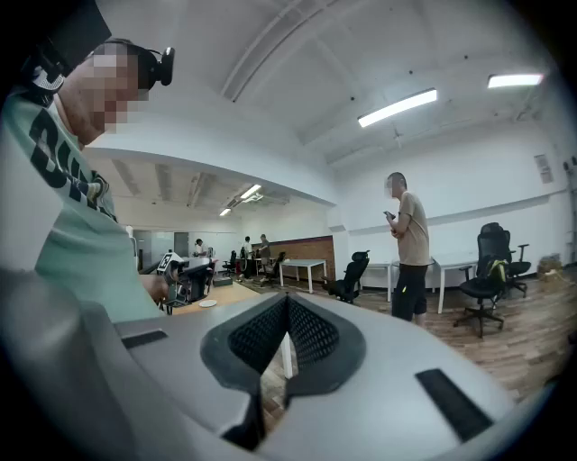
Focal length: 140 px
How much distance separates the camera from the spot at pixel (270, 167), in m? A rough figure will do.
2.0 metres

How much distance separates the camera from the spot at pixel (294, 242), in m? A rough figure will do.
4.8 metres

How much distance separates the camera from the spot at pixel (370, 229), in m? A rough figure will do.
2.9 metres

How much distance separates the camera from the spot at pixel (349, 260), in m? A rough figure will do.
3.2 metres

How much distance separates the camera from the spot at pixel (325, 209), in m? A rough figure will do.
3.6 metres

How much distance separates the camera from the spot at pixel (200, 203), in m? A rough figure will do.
6.1 metres

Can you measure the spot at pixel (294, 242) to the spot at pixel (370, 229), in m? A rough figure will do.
2.6 metres

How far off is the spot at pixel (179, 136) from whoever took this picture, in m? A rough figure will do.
1.1 metres

